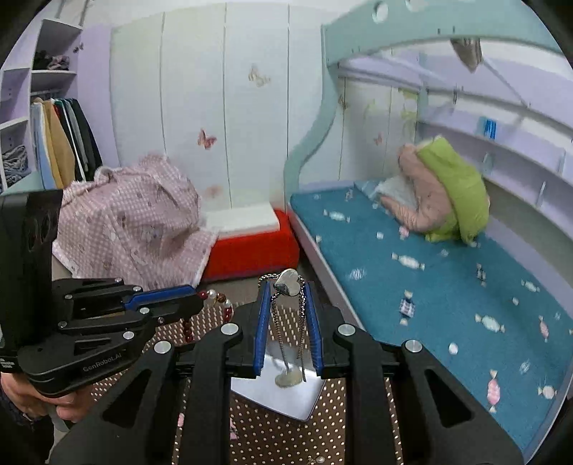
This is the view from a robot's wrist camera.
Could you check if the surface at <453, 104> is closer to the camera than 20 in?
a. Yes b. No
b
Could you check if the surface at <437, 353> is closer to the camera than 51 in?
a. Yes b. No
a
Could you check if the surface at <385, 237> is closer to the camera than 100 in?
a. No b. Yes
b
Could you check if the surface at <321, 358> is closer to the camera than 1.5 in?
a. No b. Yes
a
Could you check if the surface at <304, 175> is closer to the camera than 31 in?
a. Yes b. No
b
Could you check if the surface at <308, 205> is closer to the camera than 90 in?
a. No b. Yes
b
